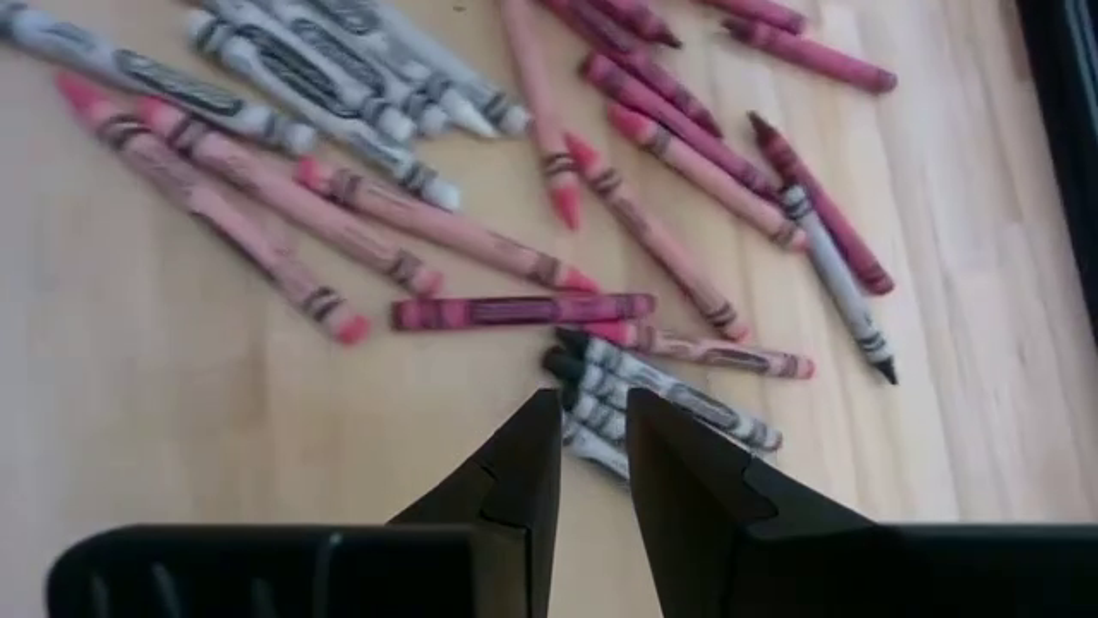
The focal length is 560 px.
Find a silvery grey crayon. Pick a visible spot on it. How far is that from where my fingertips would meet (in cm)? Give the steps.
Where the fingertips would meet: at (602, 407), depth ≈ 10.9 cm
Silvery grey crayon: at (829, 263), depth ≈ 21.3 cm
Ahead = object depth - fingertip depth = 21.3 - 10.9 = 10.4 cm
Right of the fingertips ≈ 9.7 cm
Down from the fingertips ≈ -3.7 cm
Total distance = sqrt(ahead^2 + right^2 + down^2) = sqrt(10.4^2 + 9.7^2 + (-3.7)^2) = 14.7 cm
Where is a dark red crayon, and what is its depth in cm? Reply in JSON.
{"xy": [443, 315], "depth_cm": 15.2}
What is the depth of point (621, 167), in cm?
18.9
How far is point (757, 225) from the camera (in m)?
0.207
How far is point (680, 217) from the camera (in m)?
0.195
